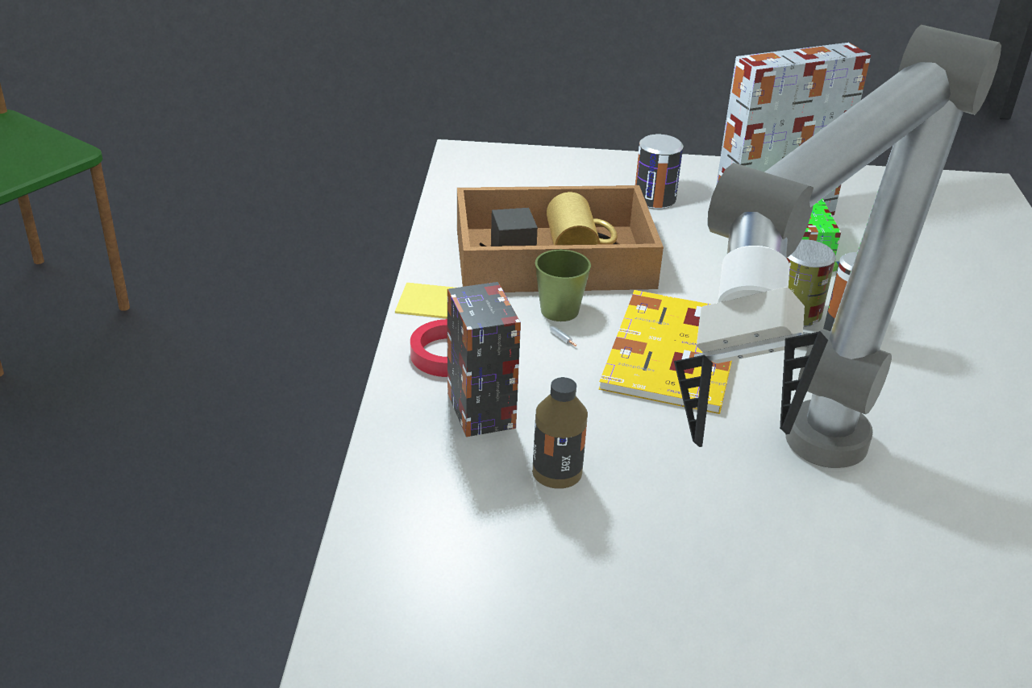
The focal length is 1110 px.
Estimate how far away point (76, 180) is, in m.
3.578
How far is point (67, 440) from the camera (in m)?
2.549
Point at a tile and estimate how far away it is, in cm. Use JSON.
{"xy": [423, 300], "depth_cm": 164.6}
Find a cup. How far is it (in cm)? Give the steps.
Pixel: (561, 291)
Edges: (563, 250), (563, 321)
Size in the image = 321 - 250 = 71 px
Actual size ≈ 10.7 cm
Depth = focal length · actual size / size in the image = 1110 · 10.7 / 71 = 167.3 cm
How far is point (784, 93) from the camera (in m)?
1.727
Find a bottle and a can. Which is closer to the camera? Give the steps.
Bottle: pixel (559, 436), depth ≈ 128.2 cm
Can: pixel (659, 170), depth ≈ 186.6 cm
Depths: 128.2 < 186.6
Closer: bottle
